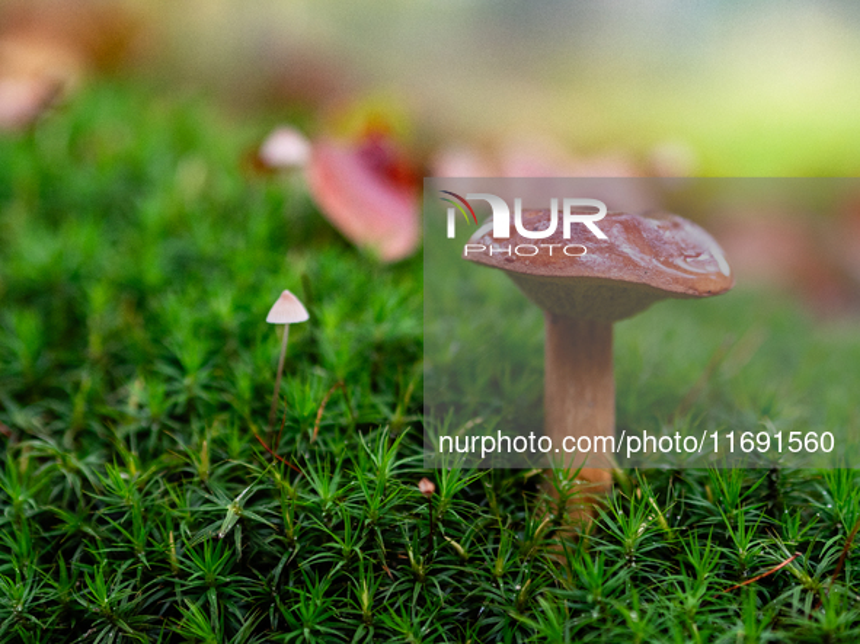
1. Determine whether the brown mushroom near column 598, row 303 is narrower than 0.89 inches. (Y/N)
N
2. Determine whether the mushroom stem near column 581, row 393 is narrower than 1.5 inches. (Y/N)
Y
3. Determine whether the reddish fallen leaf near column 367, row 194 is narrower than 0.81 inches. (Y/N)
N
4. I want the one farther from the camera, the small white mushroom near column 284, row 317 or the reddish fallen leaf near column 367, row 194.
That's the reddish fallen leaf.
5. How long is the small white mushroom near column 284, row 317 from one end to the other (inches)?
I'd say 1.3 inches.
